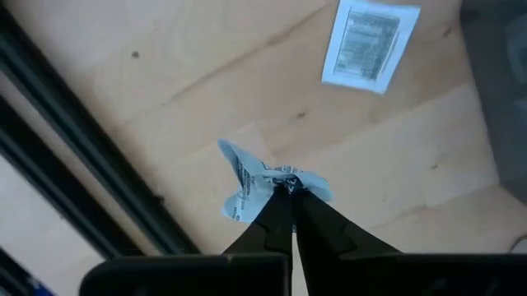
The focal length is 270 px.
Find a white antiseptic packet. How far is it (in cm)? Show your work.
Pixel: (374, 25)
Edges: (332, 35), (403, 52)
Apparent size = √((403 − 332)² + (52 − 35)²) = 73 px
True size ≈ 4.9 cm
Distance = focal length × true size / apparent size = 270 × 4.9 / 73 = 18.1 cm
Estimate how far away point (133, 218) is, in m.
0.234
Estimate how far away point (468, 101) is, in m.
0.190
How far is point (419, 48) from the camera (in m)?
0.178
